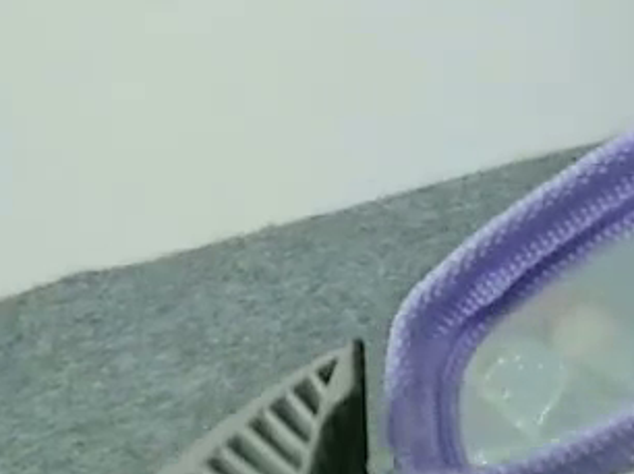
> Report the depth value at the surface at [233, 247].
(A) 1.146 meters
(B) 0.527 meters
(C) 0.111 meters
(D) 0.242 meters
B
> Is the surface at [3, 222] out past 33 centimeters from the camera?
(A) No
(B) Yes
B
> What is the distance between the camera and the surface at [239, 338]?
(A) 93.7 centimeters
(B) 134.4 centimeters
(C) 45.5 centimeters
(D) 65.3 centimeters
C
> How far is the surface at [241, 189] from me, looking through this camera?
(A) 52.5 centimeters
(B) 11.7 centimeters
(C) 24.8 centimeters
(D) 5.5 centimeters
A
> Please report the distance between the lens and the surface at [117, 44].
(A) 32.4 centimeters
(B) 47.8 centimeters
B
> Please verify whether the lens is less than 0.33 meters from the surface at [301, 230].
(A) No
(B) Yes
A
